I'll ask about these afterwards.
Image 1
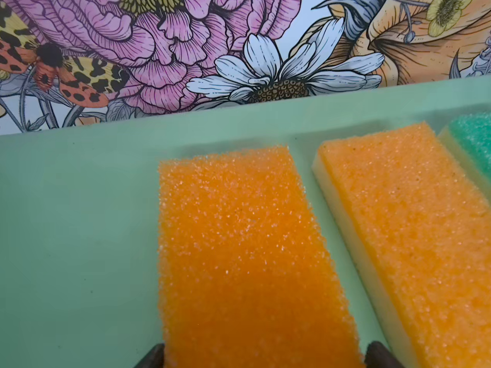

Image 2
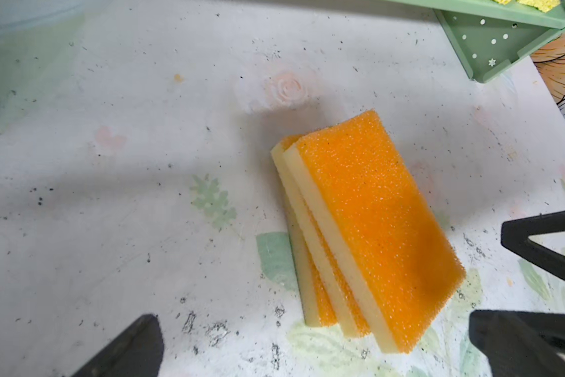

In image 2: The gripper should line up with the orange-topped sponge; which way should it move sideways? right
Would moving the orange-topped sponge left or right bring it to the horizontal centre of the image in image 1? left
